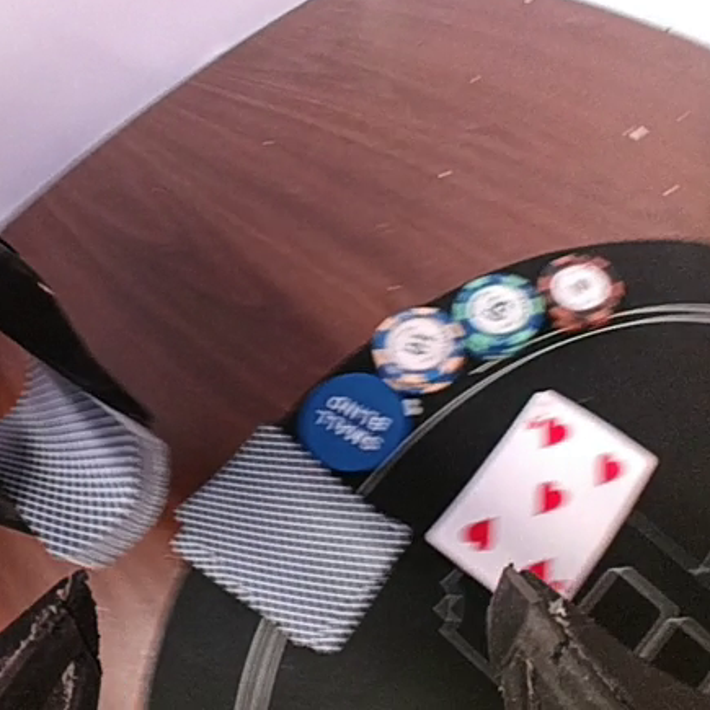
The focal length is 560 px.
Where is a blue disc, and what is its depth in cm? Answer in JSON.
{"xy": [355, 425], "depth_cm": 24.4}
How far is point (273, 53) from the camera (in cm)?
46.2
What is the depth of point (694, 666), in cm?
14.6
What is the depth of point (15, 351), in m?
0.334
